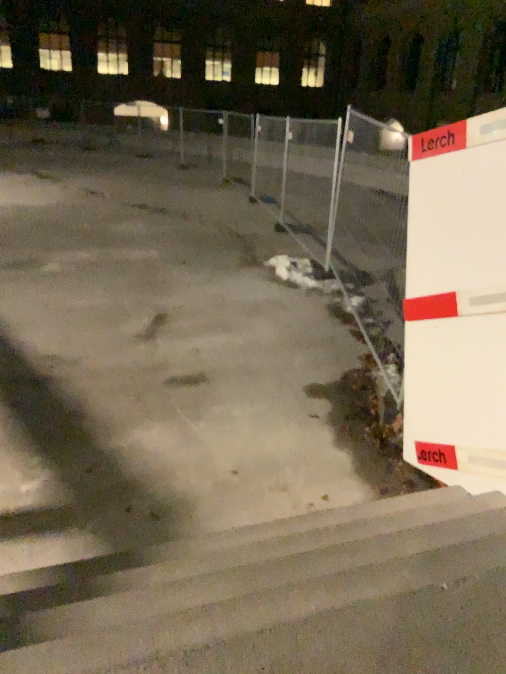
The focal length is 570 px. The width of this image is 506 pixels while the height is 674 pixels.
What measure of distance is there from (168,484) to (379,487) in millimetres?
1306

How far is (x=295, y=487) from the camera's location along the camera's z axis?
137 inches

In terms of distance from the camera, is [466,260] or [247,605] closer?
[247,605]

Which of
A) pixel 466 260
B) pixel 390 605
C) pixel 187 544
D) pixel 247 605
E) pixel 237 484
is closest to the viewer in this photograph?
pixel 390 605

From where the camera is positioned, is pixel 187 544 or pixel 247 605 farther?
pixel 187 544

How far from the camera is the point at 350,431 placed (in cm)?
411

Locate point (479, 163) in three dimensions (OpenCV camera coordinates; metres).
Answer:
(1.21, -0.89, 3.01)

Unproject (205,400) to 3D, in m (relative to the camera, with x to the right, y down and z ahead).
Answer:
(-0.36, 0.55, 4.43)

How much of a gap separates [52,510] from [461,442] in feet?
7.86

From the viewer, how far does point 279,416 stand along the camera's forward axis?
429 centimetres

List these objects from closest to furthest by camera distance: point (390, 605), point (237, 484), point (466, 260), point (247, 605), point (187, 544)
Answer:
1. point (390, 605)
2. point (247, 605)
3. point (187, 544)
4. point (466, 260)
5. point (237, 484)

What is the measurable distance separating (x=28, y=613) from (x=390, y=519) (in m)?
1.56

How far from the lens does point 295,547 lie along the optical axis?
2453 mm

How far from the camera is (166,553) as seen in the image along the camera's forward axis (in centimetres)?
259

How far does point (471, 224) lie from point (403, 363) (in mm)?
1077

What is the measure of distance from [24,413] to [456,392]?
294 centimetres

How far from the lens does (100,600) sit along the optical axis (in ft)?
6.97

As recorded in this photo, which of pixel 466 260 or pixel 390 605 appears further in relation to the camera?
pixel 466 260

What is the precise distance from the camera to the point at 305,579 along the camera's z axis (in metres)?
2.06

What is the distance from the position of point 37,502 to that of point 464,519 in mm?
2313

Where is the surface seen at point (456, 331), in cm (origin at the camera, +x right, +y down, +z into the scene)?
(120, 1, 334)

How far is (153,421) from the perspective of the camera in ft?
13.5

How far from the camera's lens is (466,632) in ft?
5.40
